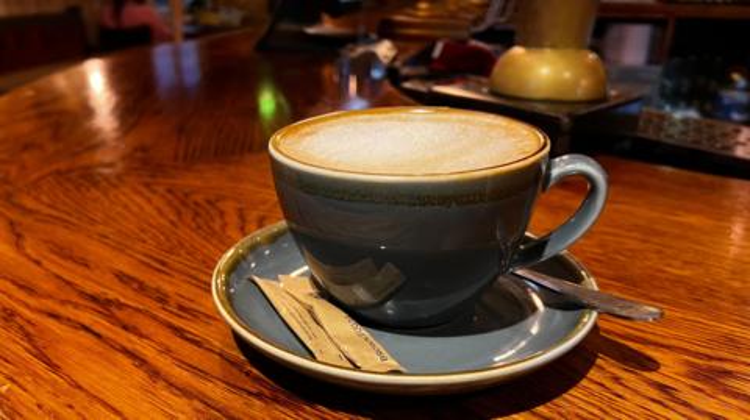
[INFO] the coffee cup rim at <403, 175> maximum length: 10.6 cm.
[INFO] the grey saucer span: 14.0 cm.
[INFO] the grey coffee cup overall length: 11.4 cm.
